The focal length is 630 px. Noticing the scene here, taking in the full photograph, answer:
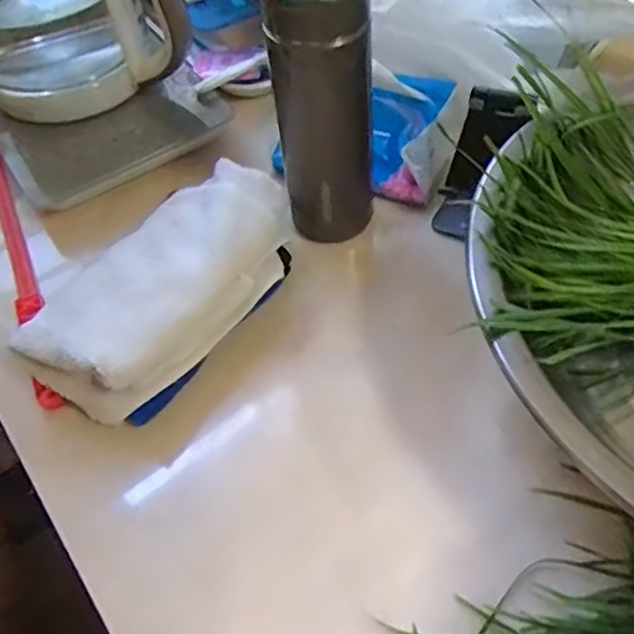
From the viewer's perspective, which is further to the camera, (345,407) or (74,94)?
(74,94)

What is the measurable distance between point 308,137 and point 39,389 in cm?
23.5

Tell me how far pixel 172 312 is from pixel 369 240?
6.80 inches

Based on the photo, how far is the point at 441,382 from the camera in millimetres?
419

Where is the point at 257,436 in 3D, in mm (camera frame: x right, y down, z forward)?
(-37, 73, 402)

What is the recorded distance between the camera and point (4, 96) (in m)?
0.508

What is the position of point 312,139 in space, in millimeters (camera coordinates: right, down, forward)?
(-3, -121, 421)

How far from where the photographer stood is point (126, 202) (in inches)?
21.15

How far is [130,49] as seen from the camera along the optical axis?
525mm

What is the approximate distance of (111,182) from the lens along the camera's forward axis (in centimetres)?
51.3

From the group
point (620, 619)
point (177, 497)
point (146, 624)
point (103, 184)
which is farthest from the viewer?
point (103, 184)

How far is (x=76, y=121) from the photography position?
0.543 m

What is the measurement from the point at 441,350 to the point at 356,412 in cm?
7.4

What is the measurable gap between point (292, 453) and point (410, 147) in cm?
23.9

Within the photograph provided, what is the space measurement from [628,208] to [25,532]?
2.143 feet

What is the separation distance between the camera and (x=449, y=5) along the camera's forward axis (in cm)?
45.9

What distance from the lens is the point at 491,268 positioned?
34.0 centimetres

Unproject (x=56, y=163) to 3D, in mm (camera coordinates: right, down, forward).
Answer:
(-233, -138, 561)

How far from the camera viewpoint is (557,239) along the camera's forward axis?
1.237 ft

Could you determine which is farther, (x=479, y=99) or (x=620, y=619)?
(x=479, y=99)

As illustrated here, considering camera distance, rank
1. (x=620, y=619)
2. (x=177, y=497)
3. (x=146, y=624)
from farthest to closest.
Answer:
(x=177, y=497), (x=146, y=624), (x=620, y=619)

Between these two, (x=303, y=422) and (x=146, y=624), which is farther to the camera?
(x=303, y=422)

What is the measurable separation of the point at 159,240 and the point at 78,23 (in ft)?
0.785
